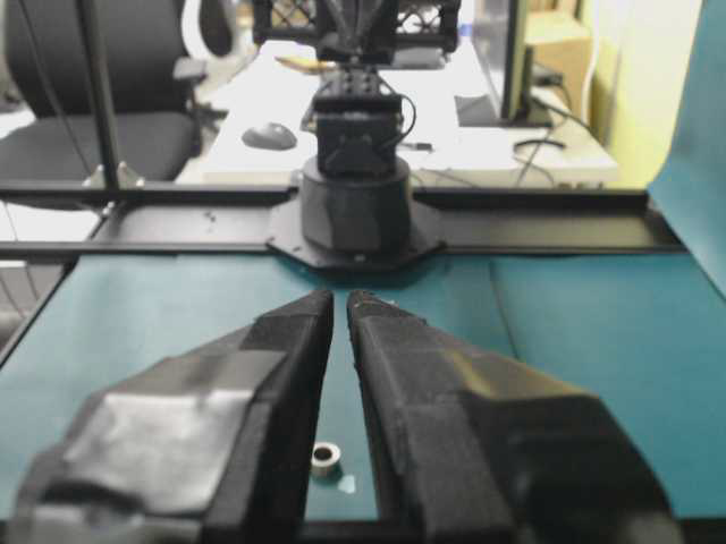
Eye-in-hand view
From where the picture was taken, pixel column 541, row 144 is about 1.06 m away.
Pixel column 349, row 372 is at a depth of 0.53 m.
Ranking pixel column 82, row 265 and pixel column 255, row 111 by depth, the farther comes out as pixel column 255, row 111.
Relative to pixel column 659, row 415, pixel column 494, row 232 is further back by 0.23 m.
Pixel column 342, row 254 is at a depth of 0.66 m.
